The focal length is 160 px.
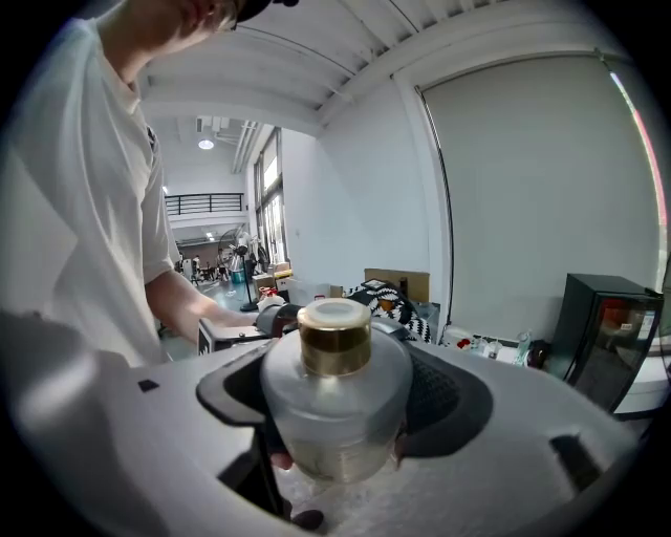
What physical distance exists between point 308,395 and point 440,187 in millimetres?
1312

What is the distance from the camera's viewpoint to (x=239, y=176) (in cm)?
534.2

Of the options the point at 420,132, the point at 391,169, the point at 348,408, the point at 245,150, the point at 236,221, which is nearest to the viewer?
the point at 348,408

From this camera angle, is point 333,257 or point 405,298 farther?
point 333,257

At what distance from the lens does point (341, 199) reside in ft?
5.34

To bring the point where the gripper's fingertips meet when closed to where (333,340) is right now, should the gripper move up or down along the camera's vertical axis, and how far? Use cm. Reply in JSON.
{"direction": "up", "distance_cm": 2.0}

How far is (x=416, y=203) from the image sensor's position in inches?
40.63

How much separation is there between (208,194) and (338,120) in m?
5.88

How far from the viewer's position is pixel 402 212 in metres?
1.13

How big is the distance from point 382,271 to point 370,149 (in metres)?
1.11

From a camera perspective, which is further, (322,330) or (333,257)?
(333,257)

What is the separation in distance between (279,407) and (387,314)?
785 mm

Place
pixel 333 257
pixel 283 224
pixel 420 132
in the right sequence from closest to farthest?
pixel 420 132 → pixel 333 257 → pixel 283 224

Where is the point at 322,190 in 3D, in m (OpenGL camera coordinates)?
(-0.187, 0.936, -1.843)

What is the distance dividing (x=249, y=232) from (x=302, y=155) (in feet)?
14.94

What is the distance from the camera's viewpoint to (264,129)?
3726 mm

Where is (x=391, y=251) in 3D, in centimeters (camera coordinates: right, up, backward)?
(44.3, 12.3, -126.0)

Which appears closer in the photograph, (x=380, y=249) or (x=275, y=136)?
(x=380, y=249)

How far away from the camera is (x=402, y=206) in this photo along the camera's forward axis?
112.3 cm

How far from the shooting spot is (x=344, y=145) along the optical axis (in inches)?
57.07

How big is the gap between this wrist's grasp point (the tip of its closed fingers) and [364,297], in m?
0.81

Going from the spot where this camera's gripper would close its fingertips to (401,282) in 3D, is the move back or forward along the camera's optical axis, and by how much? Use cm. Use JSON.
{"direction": "forward", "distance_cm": 99.9}

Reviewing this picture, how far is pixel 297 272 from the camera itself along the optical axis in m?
2.67

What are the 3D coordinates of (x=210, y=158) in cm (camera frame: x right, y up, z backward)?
(-485.5, 409.7, -438.0)

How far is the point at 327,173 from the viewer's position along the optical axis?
1728 mm

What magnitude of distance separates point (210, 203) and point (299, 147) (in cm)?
497.6

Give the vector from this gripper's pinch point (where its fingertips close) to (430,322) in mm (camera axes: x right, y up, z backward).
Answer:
(559, -282, -732)
